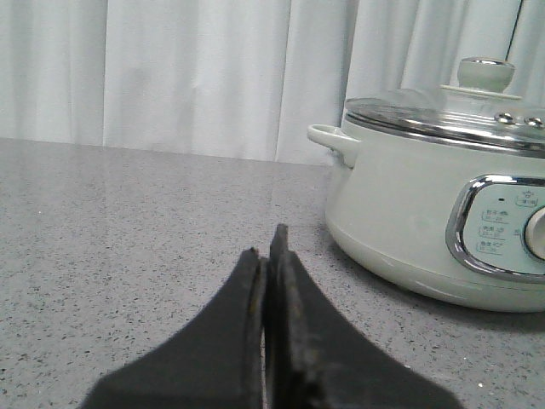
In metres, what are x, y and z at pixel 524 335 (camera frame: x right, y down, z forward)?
(0.185, 0.110, 0.309)

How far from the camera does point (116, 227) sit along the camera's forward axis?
0.425 meters

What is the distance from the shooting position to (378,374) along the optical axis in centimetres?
6.2

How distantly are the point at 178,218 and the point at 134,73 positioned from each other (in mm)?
369

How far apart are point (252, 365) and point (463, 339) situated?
278 millimetres

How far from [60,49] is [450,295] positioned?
0.697 meters

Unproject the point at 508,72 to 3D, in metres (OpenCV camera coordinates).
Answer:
(0.205, -0.098, 0.366)

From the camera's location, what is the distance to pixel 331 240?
1.460ft

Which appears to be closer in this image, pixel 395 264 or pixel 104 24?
pixel 395 264

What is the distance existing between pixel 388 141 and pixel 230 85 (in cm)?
47.6

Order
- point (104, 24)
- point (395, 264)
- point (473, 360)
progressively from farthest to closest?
1. point (104, 24)
2. point (395, 264)
3. point (473, 360)

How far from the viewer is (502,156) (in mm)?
284

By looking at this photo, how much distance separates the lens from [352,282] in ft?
1.180

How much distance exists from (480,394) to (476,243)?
0.096 meters

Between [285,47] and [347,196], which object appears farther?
[285,47]

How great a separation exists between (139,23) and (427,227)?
59.4cm

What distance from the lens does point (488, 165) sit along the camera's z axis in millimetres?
287

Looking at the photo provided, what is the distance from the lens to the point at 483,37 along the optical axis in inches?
28.58

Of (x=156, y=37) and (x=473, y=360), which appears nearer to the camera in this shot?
(x=473, y=360)

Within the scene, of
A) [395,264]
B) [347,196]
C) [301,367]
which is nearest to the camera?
[301,367]

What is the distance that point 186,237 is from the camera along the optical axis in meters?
0.418

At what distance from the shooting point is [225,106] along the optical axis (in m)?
0.757

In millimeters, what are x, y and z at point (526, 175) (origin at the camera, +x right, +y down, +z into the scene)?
(170, -6, 283)
